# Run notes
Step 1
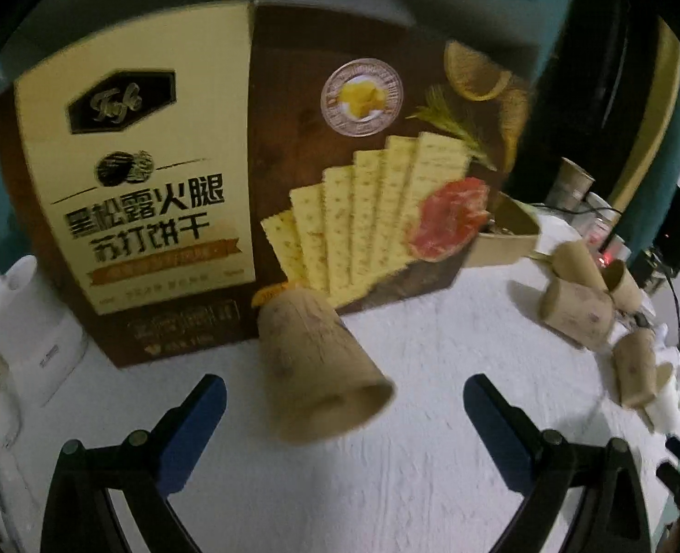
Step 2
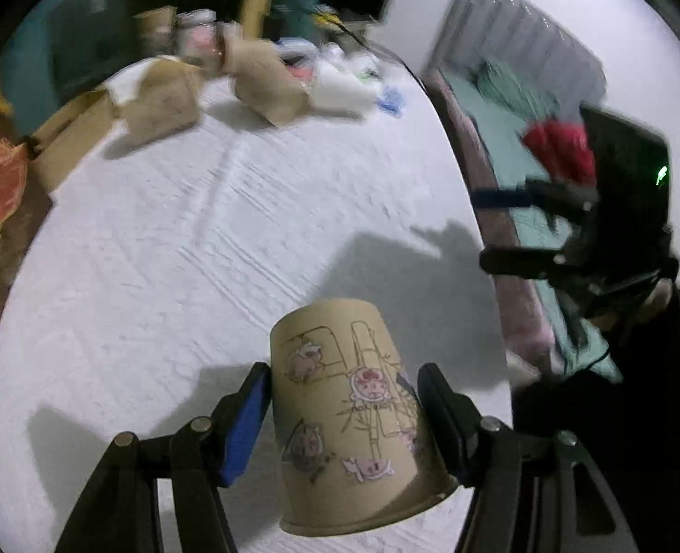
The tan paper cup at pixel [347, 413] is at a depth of 8.7cm.
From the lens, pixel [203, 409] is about 14.9cm away.
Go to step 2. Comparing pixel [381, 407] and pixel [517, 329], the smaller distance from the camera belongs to pixel [381, 407].
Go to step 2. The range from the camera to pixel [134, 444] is 6.1cm.
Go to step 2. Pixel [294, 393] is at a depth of 9.8cm.
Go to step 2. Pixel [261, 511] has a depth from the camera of 12.3cm.
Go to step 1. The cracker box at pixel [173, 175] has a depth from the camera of 10.4cm.
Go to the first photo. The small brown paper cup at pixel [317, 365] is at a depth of 13.4cm.
